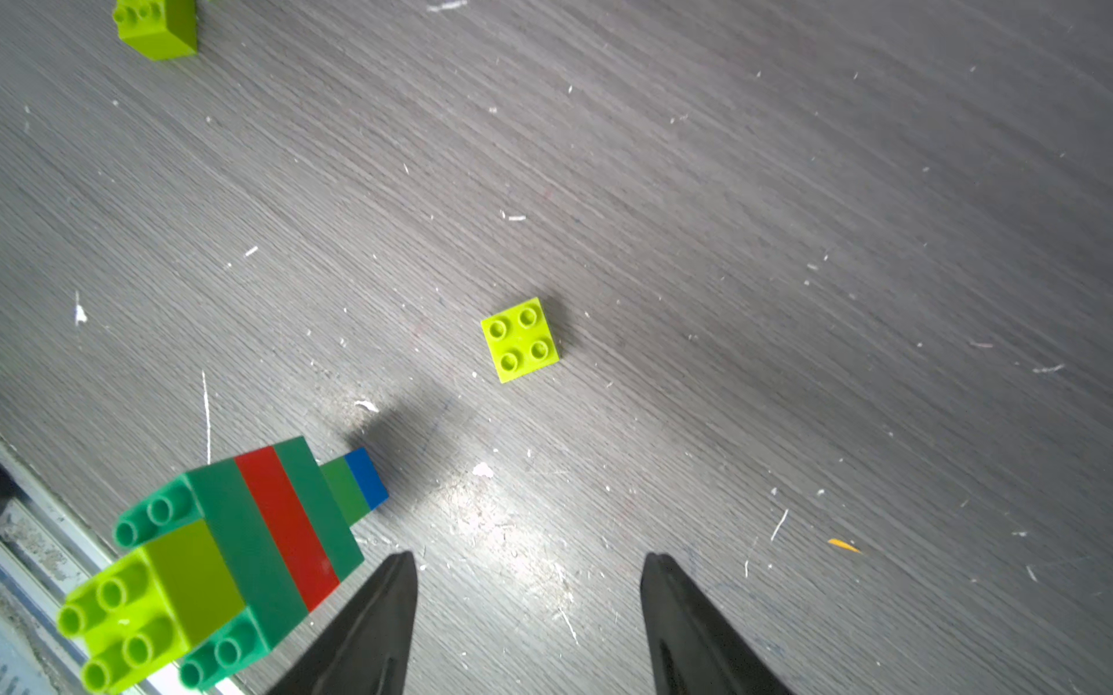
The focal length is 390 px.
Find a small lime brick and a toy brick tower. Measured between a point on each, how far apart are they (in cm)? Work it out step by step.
Small lime brick: at (522, 339), depth ≈ 19.3 cm
Toy brick tower: at (240, 553), depth ≈ 13.2 cm
Offset in the image plane ≈ 11.6 cm
Depth offset = 19.3 − 13.2 = 6.1 cm
Distance = √(offset in the image plane² + depth offset²) = √(11.6² + 6.1²) = 13.1 cm
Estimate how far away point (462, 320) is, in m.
0.218
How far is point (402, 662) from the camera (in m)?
0.083
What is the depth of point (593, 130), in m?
0.207
